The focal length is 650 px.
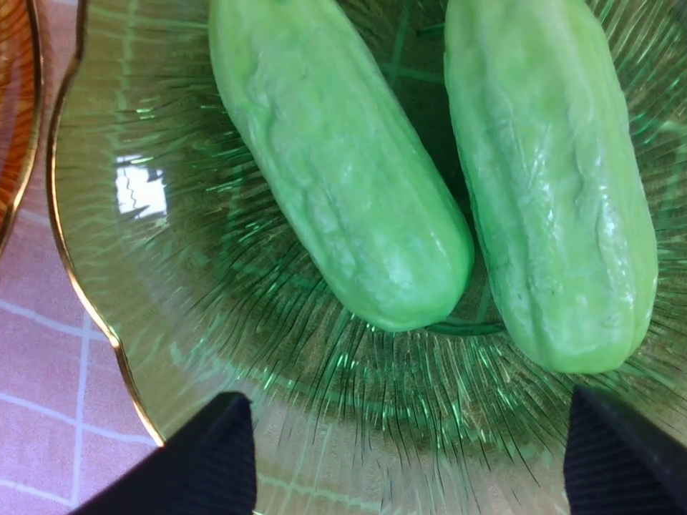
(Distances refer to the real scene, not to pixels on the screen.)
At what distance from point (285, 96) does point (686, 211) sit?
134 millimetres

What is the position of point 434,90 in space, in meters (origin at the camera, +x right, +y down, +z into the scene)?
(0.031, -0.057, 0.220)

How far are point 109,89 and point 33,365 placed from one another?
0.406 ft

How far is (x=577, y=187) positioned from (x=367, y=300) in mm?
67

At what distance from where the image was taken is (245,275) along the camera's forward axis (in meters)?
0.241

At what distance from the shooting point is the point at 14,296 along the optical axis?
0.265 metres

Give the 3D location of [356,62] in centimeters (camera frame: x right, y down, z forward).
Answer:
(0.4, -5.5, 18.5)

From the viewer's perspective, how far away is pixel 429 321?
20.0 cm

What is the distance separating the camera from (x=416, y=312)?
7.55 inches

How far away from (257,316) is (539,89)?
5.11 inches

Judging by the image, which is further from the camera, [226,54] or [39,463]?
[39,463]

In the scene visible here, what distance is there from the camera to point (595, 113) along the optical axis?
0.168 m

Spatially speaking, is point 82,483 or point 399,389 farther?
point 82,483

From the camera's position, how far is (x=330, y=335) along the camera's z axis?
24.2 centimetres

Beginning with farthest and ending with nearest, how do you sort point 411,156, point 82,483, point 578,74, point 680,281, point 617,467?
1. point 82,483
2. point 680,281
3. point 411,156
4. point 578,74
5. point 617,467

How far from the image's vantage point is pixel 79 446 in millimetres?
272

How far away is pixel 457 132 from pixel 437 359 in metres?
0.089

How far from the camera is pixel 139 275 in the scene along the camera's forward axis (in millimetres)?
227

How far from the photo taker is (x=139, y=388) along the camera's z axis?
22.1cm

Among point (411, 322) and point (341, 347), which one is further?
point (341, 347)

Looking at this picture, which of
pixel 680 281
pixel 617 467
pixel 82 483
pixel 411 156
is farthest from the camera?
pixel 82 483

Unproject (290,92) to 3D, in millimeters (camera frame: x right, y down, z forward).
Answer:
(-14, -46, 182)

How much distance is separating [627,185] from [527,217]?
2.9 cm
